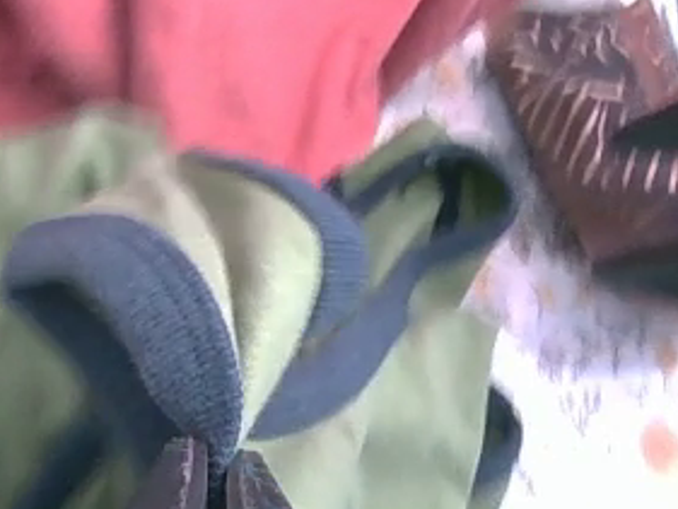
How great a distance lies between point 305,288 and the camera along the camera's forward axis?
0.17m

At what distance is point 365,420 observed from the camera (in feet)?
0.93

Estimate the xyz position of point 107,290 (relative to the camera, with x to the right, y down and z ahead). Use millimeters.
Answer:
(-36, 6, 145)

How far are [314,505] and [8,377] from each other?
0.316 feet

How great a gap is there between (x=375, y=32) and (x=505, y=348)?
17.2 cm

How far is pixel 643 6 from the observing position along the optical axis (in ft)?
1.30

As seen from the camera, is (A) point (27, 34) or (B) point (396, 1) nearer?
(A) point (27, 34)

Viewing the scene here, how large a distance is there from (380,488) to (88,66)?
0.16 m

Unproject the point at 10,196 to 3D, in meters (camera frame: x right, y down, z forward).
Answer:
(-0.096, -0.017, 0.271)

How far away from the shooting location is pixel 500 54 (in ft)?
1.59

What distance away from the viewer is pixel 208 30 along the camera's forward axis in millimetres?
289

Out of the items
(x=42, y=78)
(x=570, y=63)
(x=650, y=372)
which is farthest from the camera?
(x=650, y=372)

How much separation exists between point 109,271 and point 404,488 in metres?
0.18

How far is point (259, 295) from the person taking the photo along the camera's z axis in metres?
0.16

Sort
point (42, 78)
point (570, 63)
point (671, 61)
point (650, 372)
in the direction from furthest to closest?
point (650, 372) → point (570, 63) → point (671, 61) → point (42, 78)

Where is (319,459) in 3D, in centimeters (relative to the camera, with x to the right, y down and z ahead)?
(-0.5, 5.6, 25.5)

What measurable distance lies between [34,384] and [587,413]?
0.29m

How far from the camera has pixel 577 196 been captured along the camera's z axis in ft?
1.56

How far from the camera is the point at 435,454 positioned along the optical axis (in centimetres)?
30.8

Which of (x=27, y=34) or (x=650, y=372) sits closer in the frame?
(x=27, y=34)

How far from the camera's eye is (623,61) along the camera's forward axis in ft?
1.36

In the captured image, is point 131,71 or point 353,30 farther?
point 353,30

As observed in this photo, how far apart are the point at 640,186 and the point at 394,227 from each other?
170mm
